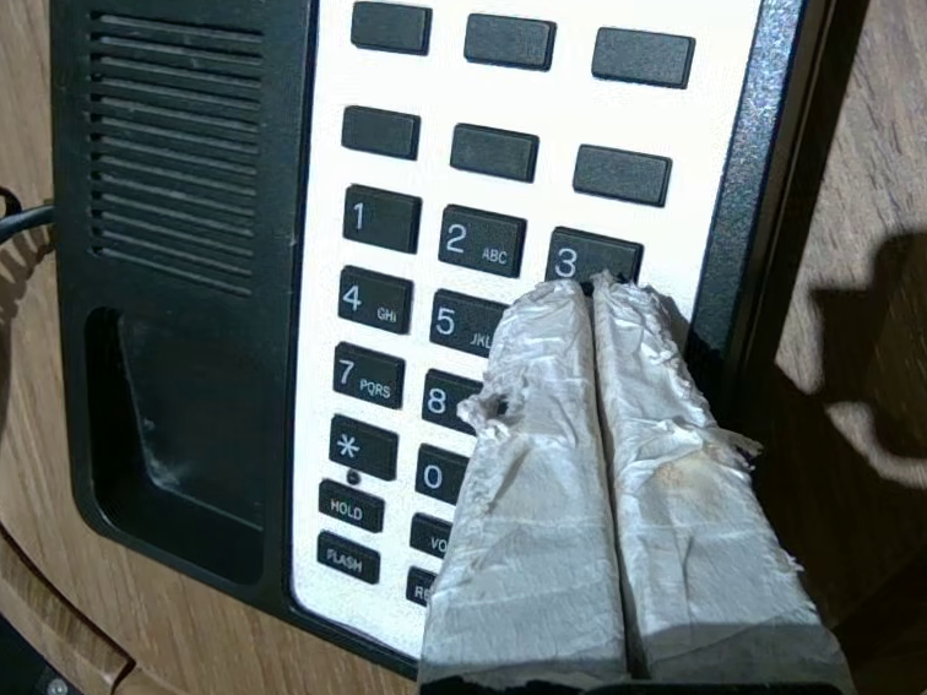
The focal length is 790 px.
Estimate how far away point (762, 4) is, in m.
0.112
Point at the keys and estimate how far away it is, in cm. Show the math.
Location: (466, 240)
Edges: (476, 270), (487, 212)
Size in the image = √((487 − 476)² + (270 − 212)²) = 59 px
True size ≈ 1.0 cm
Distance from the camera = focal length × true size / size in the image = 790 × 1.0 / 59 = 13.4 cm
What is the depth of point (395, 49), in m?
0.136
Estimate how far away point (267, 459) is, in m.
0.171
